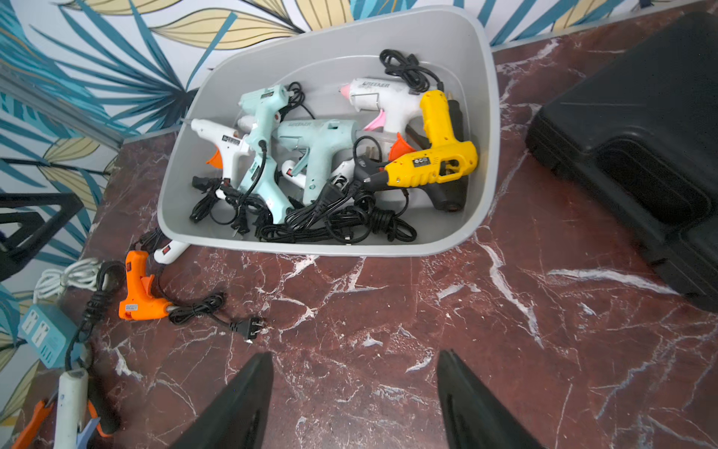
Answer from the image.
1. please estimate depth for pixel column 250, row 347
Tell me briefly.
Approximately 14.2in.
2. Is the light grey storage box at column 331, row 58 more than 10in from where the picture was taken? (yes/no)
Yes
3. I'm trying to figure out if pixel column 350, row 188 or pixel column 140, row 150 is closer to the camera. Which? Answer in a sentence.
I'd say pixel column 350, row 188.
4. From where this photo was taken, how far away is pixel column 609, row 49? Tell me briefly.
Estimated at 13.5in.
